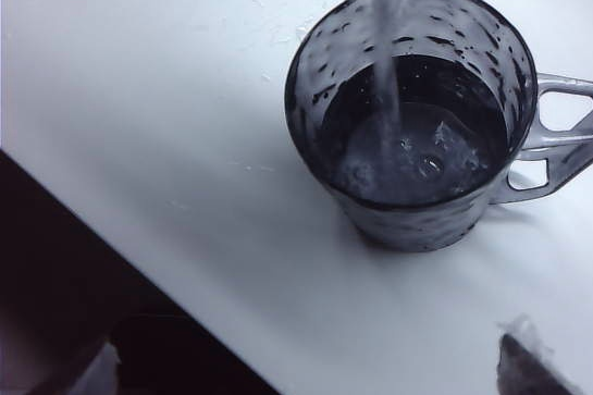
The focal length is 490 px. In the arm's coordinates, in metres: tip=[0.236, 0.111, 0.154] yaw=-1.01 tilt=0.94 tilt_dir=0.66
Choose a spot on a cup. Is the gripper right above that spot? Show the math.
Cup: pixel (451, 26)
Where the gripper would land: (376, 344)
Gap right in the picture ≈ 0.034 m
Gap up in the picture ≈ 0.105 m
Picture right, in the arm's axes = (cos(yaw), sin(yaw)) = (cos(-1.01), sin(-1.01)) = (0.532, -0.847)
Picture up, in the arm's axes = (-sin(yaw), cos(yaw)) = (0.847, 0.532)
Move = gap right × picture right + gap up × picture up = 0.034 × (0.532, -0.847) + 0.105 × (0.847, 0.532) = (0.107, 0.027) m
Goal = tip + move = (0.236, 0.111) + (0.107, 0.027) = (0.343, 0.138) m
Distance to move = √(0.107² + 0.027²) = 0.110 m
Lined up (within 0.02 m)? 0.110 ≥ 0.02, so no
